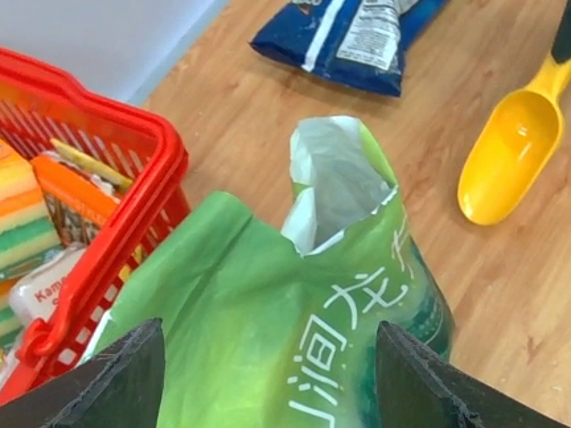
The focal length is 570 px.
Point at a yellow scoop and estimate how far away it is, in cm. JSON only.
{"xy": [521, 135], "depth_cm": 47.4}
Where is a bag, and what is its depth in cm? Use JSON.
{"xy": [268, 300], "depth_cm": 30.5}
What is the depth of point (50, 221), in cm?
46.2
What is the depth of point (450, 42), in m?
0.622
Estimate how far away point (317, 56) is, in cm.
59.6
